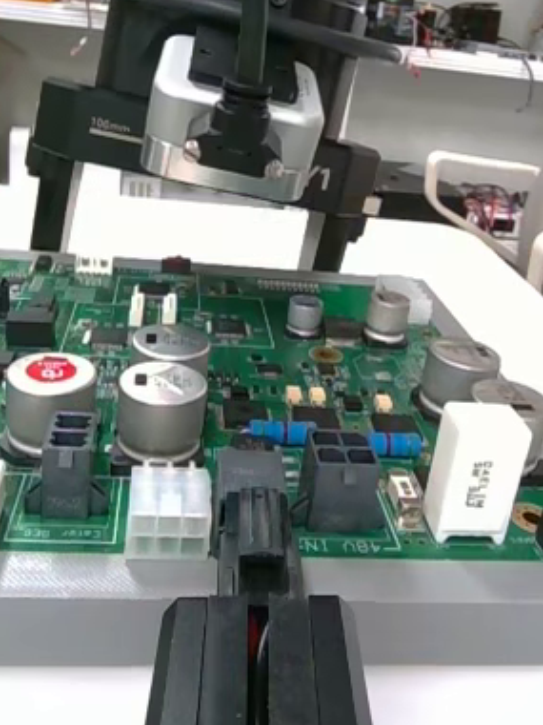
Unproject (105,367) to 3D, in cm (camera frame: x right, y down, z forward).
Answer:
(-4.4, 0.1, 20.0)

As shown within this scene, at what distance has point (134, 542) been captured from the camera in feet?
0.442

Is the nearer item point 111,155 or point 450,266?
point 111,155

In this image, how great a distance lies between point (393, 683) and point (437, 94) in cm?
284.8

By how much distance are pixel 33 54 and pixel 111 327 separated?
2.497m

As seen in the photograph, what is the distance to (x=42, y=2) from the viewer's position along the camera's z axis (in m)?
2.133

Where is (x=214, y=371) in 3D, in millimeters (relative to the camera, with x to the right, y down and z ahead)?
(-15, 2, 204)

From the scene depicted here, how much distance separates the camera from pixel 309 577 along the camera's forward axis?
136 millimetres

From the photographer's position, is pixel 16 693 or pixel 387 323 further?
pixel 387 323

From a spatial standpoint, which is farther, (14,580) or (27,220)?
(27,220)

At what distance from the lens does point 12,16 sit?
211.0cm

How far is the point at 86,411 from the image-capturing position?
0.525 ft

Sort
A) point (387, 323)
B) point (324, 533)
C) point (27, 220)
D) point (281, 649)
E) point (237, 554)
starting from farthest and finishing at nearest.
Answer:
point (27, 220), point (387, 323), point (324, 533), point (237, 554), point (281, 649)

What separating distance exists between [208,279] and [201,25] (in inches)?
3.40

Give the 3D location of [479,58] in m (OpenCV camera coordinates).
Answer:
(0.707, -1.035, 2.436)

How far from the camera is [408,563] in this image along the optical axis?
14.2cm

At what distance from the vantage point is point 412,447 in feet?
0.568

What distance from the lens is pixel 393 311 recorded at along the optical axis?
0.225 metres

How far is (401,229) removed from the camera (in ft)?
2.929

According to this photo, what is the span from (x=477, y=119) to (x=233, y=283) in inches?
109.74

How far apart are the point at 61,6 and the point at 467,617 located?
2.376 metres

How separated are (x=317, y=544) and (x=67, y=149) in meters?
0.162

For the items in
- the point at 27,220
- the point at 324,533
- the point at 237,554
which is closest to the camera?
the point at 237,554
